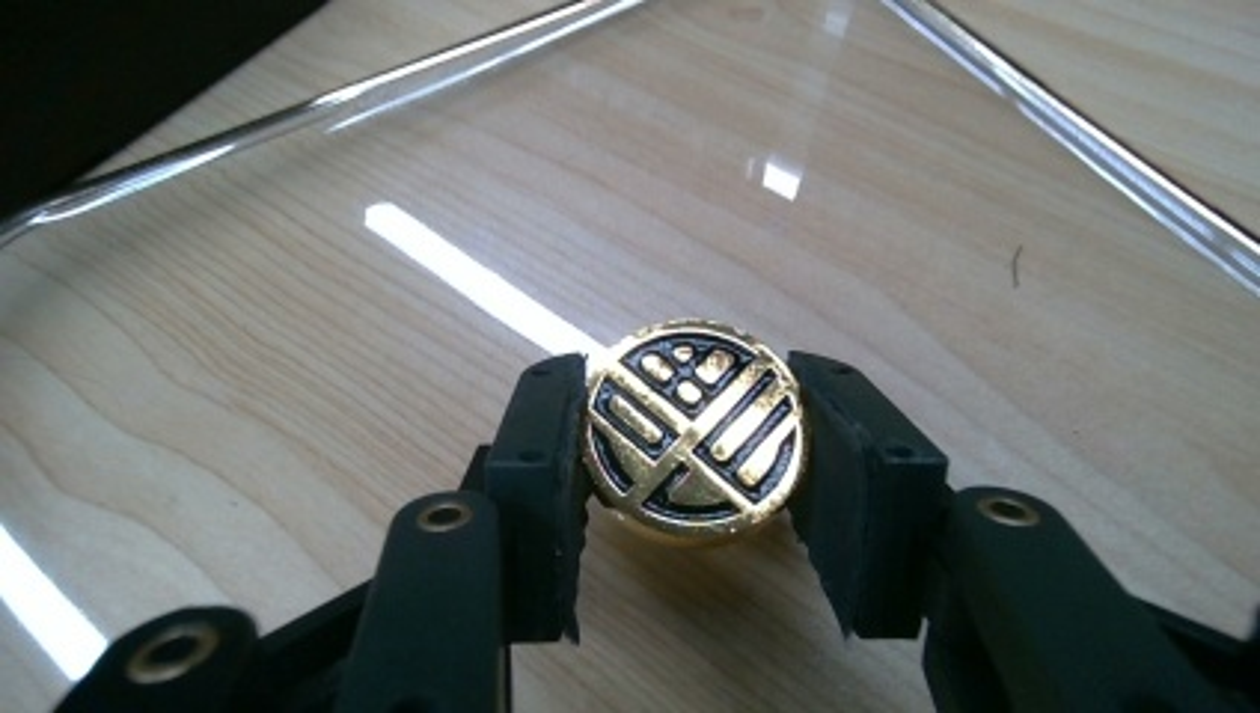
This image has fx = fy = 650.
narrower than 6 centimeters, the round gold-and-black coin? yes
If I'm looking through this camera, how far away is the round gold-and-black coin (centimeters)? The distance between the camera and the round gold-and-black coin comes out to 7.7 centimeters.
